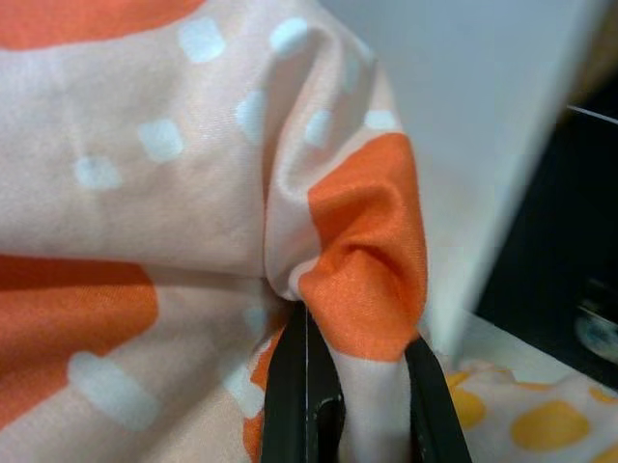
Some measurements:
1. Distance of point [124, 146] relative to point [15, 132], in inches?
0.6 inches
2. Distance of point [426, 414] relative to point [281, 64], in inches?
2.8 inches
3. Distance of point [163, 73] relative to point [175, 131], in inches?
0.4 inches
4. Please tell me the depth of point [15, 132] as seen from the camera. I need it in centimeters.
6.1 centimeters
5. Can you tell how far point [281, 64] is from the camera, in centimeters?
7.9 centimeters
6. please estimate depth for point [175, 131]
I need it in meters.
0.073 meters
